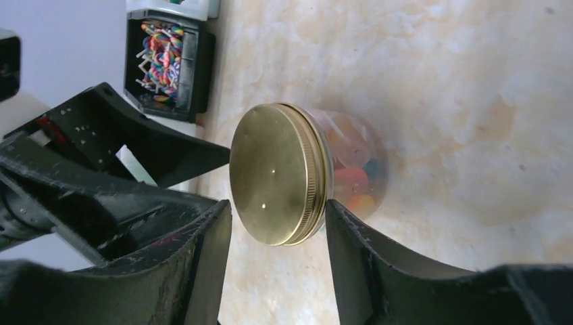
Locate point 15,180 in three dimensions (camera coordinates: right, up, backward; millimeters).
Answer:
(-142, -8, -151)

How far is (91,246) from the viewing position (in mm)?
177

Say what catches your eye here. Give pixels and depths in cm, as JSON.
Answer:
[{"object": "gold lid", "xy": [273, 172], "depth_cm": 16.1}, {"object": "candies", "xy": [351, 168], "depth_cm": 16.6}]

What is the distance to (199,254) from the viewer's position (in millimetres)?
84

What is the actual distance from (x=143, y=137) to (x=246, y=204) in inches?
4.51

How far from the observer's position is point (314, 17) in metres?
0.23

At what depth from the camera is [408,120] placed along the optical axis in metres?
0.17

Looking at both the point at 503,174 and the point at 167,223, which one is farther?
the point at 167,223

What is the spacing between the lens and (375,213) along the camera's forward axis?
0.19 meters

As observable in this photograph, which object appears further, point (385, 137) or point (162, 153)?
point (162, 153)

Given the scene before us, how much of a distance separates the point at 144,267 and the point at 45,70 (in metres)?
0.72

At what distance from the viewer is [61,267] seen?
0.65 metres

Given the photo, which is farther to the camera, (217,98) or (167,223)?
(217,98)

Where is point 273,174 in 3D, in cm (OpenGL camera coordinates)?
(-0.7, -0.5, -16.1)

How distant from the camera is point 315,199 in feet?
0.47

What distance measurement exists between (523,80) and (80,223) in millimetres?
244

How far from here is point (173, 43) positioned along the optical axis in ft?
1.29

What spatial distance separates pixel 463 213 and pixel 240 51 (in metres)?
0.27
